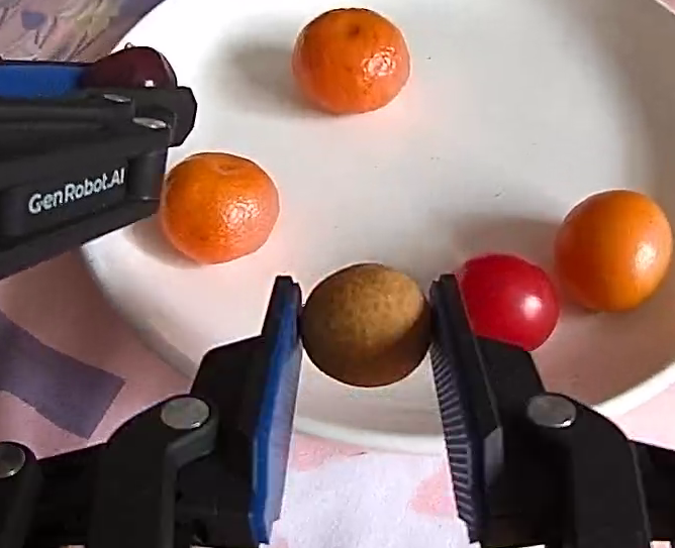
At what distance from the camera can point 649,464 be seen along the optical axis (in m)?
0.078

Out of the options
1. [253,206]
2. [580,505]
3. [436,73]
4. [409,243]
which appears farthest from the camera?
[436,73]

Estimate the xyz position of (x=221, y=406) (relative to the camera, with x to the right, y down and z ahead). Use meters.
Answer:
(-0.017, 0.020, 0.089)

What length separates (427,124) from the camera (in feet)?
0.790

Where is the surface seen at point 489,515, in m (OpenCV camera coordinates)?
(0.019, 0.032, 0.074)

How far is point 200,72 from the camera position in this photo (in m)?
0.258

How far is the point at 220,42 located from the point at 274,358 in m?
0.207

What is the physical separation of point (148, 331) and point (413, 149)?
12.5 cm

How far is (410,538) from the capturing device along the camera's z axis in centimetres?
16.0

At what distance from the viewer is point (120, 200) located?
0.107 metres

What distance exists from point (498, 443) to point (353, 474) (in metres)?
0.099

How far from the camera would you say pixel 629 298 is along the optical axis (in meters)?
0.166

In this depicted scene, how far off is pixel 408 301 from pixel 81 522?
0.069m

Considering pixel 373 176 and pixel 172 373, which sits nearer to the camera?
pixel 172 373

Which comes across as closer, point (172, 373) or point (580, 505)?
point (580, 505)

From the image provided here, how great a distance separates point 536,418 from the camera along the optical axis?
8.0cm

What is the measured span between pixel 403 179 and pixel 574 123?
0.251 feet

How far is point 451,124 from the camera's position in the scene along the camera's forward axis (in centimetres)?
24.0

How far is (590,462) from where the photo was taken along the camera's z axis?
0.071m

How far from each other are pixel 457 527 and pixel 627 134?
0.542 feet

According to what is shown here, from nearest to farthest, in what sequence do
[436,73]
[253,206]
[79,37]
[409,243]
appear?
[253,206]
[409,243]
[436,73]
[79,37]

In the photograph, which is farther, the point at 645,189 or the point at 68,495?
the point at 645,189

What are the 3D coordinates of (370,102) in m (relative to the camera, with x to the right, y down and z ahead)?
(0.012, -0.065, 0.230)
